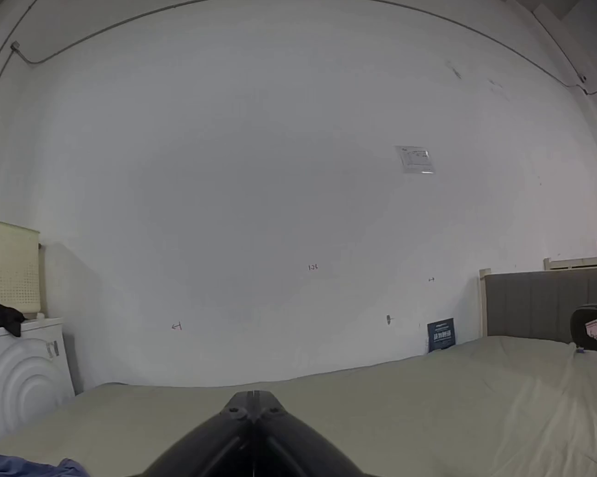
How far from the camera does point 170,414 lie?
62.9 centimetres

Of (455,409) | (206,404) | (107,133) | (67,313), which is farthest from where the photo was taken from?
(107,133)

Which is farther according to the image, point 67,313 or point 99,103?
point 99,103

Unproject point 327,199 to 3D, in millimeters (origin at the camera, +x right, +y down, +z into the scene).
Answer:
(140, -182, 1228)

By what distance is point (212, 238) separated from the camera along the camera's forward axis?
112.5cm

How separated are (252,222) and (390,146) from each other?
33.44 inches

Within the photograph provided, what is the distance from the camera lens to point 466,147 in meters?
1.44

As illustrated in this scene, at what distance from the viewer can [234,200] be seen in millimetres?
1172

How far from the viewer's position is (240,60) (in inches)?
53.43

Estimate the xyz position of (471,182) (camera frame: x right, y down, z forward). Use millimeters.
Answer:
(1056, -370, 1385)

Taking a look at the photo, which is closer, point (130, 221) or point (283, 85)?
point (130, 221)

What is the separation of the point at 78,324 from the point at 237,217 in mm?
1003

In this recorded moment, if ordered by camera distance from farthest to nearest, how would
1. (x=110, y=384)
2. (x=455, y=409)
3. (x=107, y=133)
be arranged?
(x=107, y=133) → (x=110, y=384) → (x=455, y=409)

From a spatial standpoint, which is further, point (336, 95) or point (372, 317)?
point (336, 95)

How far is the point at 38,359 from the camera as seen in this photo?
61.5 centimetres

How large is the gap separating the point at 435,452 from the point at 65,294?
5.415 feet

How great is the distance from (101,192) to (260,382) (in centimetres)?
125.4

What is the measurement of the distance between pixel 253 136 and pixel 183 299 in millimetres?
857

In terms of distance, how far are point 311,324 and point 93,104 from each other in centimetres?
185.2

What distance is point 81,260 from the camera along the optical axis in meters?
1.02

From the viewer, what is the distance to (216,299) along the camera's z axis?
3.519 ft

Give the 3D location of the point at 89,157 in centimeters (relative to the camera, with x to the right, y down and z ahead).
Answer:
(-115.3, -52.7, 113.0)

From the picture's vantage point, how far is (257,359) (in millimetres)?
1041
